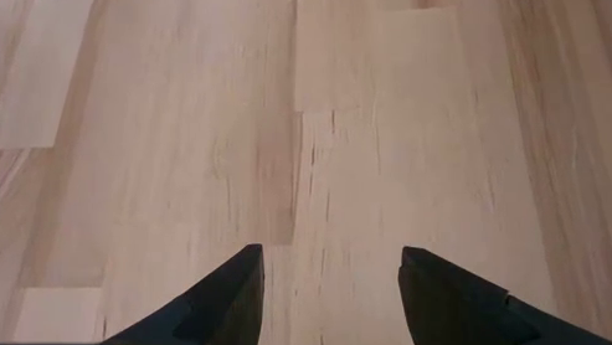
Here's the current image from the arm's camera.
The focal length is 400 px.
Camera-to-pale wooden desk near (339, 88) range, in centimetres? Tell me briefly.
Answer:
The pale wooden desk near (339, 88) sits about 22 centimetres away.
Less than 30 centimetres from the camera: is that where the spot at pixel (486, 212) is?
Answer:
Yep
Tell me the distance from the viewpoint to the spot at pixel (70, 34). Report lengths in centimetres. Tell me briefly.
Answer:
26 centimetres, roughly.
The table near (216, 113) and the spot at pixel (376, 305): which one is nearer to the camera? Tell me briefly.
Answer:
The spot at pixel (376, 305), I think.
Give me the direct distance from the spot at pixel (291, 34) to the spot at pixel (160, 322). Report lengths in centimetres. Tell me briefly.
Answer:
About 21 centimetres, straight-line.
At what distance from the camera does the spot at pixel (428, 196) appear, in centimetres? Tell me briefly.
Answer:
About 19 centimetres.
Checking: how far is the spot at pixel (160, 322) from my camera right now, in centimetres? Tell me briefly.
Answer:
Roughly 6 centimetres from the viewpoint.
